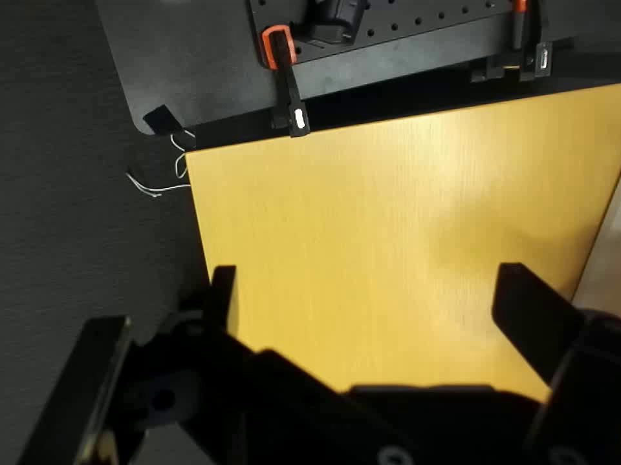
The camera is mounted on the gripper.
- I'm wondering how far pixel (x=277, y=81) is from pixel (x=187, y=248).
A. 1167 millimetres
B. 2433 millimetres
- A. 1167 millimetres
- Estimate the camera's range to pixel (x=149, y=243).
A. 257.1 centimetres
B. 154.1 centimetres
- B. 154.1 centimetres
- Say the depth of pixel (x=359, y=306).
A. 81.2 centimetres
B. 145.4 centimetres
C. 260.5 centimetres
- A. 81.2 centimetres
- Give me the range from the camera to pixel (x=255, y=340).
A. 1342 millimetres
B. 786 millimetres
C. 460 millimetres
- B. 786 millimetres
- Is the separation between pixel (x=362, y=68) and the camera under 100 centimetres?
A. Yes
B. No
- A. Yes
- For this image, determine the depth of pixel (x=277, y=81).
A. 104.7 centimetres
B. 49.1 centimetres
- B. 49.1 centimetres
